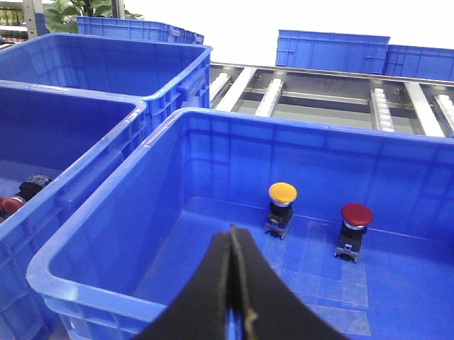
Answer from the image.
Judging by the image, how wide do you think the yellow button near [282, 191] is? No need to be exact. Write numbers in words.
Four centimetres.
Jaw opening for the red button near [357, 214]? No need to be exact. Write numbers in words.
Four centimetres.
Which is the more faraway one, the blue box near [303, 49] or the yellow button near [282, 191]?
The blue box.
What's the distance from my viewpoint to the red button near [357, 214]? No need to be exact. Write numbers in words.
Forty-five centimetres.
